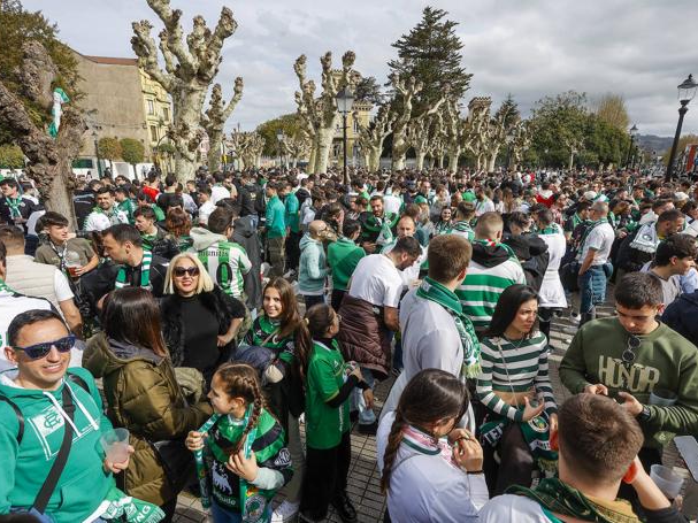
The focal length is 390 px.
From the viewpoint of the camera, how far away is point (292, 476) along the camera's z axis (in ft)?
8.36

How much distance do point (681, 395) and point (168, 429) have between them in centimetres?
286

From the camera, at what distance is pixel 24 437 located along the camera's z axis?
164cm

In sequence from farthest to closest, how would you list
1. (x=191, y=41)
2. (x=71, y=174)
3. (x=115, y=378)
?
1. (x=191, y=41)
2. (x=71, y=174)
3. (x=115, y=378)

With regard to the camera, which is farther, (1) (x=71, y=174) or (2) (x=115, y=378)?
(1) (x=71, y=174)

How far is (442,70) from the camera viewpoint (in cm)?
5162

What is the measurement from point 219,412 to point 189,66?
1258 cm

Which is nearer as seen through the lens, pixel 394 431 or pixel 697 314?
pixel 394 431

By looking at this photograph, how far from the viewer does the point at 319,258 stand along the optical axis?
504 centimetres

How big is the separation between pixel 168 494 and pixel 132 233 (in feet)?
7.92

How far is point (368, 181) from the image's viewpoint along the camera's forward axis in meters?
16.3

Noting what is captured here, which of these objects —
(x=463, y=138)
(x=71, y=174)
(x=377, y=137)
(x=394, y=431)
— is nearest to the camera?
(x=394, y=431)

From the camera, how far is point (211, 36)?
12482mm

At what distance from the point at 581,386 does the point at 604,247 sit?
4017 mm

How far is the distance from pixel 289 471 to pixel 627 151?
73454 millimetres

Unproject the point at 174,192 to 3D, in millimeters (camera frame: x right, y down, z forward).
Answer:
(-3856, -1520, 8608)

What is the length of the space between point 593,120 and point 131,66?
6416 centimetres

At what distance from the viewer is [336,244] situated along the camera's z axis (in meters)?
4.72

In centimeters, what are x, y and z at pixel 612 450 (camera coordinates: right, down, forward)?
(85, 61, 129)

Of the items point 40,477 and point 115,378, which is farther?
point 115,378

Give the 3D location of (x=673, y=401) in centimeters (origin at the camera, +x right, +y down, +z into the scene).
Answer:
(178, 77, 219)

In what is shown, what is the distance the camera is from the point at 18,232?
3.75m

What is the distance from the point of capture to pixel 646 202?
8.36 metres
